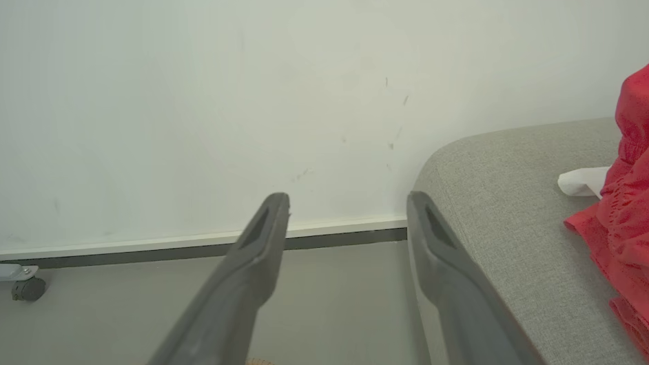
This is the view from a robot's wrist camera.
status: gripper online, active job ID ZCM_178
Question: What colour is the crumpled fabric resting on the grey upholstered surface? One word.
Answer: Red

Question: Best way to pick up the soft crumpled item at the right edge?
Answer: Pinch a fold, lift gently

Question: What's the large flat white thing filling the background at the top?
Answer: A wall

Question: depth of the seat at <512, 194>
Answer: approx. 34.8 centimetres

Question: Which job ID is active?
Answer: The active job ID is ZCM_178.

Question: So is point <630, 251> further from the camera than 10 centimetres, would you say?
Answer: yes

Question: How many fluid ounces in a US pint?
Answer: 16 fluid ounces

